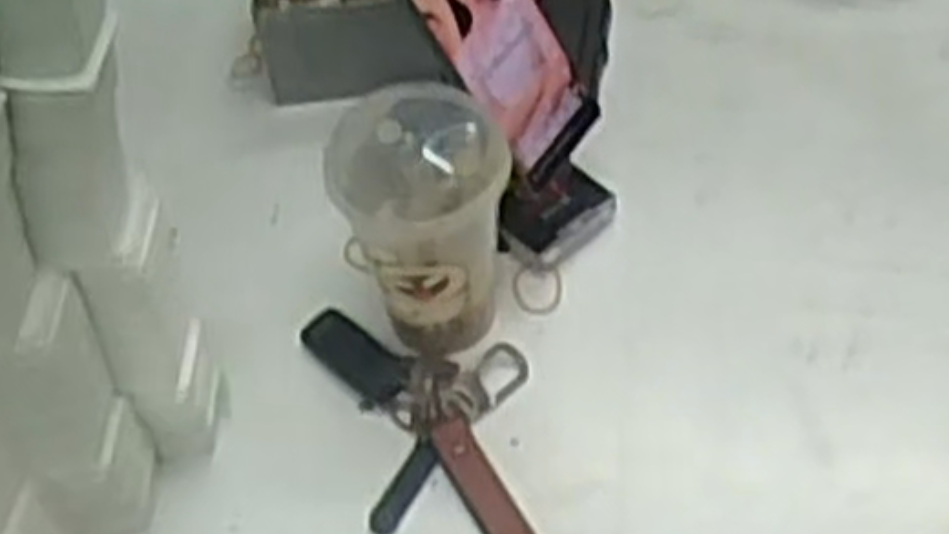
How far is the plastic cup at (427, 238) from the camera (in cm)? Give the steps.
Endpoints: (425, 83), (427, 359)
Actual size ≈ 14.3 cm
Size in pixels = √((427 - 425)² + (359 - 83)²) = 276 px
Focal length ≈ 1430 px
Distance from the camera = focal length × actual size / size in pixels = 1430 × 14.3 / 276 = 74.1 cm
